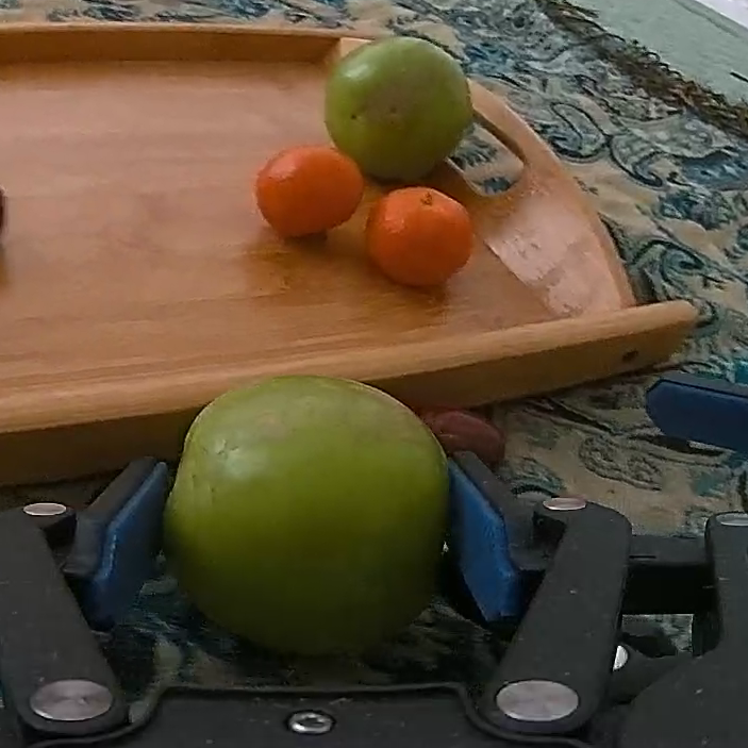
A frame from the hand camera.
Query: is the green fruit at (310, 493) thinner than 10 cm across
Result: Yes.
